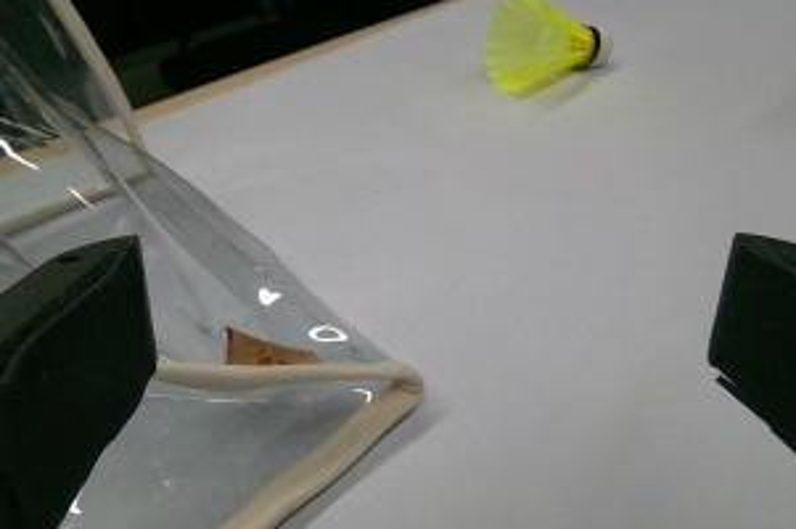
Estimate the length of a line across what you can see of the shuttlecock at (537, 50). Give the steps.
Physical span ≈ 6.0 cm
Edges: (509, 94), (563, 12)
Span in the image = √((563 − 509)² + (94 − 12)²) = 98 px
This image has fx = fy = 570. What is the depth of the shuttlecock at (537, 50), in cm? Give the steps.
Depth = focal length × physical span ÷ span in the image = 570 × 6.0 ÷ 98 = 34.9 cm
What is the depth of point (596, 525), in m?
0.140
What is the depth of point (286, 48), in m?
1.302
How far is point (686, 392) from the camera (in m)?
0.170
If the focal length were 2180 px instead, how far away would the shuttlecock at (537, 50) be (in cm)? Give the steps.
Depth = focal length × physical span ÷ span in the image = 2180 × 6.0 ÷ 98 = 133.5 cm
